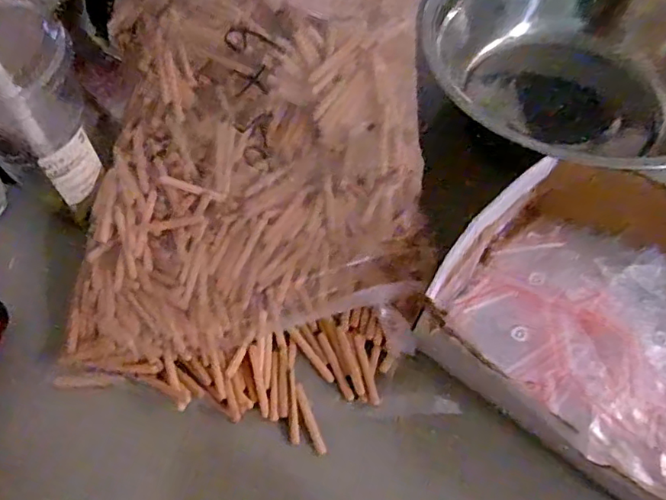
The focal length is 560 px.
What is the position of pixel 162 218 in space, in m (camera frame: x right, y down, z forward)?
(-0.123, -0.022, 0.389)

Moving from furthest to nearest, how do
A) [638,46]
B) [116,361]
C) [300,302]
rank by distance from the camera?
[638,46] > [300,302] > [116,361]

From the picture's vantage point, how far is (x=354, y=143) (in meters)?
0.407

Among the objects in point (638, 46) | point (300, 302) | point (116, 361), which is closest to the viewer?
point (116, 361)

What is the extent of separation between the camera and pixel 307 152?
411 millimetres

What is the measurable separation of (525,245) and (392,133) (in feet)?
0.422

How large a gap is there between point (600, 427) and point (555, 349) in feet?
0.176

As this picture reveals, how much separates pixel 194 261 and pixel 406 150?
172 mm

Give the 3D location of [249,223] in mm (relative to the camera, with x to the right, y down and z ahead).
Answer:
(-63, -19, 408)

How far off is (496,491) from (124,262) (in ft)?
0.926

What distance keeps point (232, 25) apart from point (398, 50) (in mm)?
120

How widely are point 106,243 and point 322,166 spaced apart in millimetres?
165

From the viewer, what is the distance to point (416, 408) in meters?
0.366

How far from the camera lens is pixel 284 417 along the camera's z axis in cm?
36.5

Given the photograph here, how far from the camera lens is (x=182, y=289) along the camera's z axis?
387 mm

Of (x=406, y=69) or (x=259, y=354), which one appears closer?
(x=259, y=354)

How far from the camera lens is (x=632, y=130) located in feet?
1.698

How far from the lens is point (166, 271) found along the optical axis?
0.387m

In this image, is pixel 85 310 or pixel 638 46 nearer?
pixel 85 310

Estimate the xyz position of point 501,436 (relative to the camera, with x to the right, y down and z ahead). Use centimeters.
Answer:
(10.2, 11.5, 35.3)

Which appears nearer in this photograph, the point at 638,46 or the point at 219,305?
the point at 219,305

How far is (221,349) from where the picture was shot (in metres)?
0.377

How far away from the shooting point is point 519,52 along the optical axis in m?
0.529
